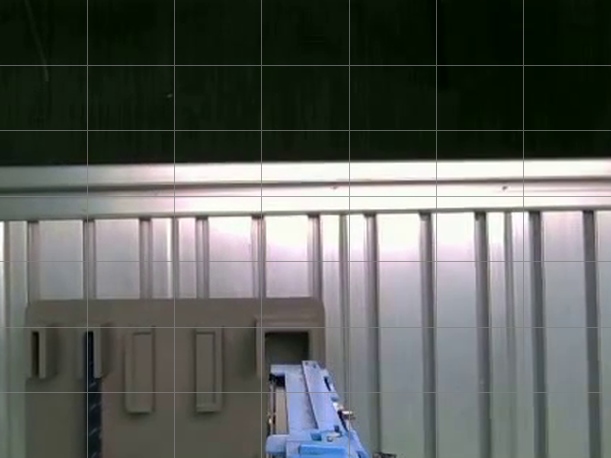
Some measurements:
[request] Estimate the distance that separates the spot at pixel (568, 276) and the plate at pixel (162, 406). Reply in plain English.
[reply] Looks like 30.1 centimetres.
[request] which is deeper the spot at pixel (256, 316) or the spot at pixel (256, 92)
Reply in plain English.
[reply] I think the spot at pixel (256, 92).
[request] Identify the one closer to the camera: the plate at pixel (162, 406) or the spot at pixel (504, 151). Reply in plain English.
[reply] The plate at pixel (162, 406) is the nearer one.
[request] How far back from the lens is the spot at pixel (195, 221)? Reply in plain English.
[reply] Maybe 40.3 centimetres.
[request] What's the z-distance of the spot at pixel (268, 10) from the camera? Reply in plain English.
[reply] The camera is 123.2 centimetres from the spot at pixel (268, 10).
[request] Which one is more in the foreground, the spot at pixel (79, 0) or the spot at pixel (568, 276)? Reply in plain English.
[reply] The spot at pixel (568, 276), it seems.
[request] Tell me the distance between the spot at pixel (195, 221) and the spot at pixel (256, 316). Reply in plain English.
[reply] Straight line: 7.9 centimetres.
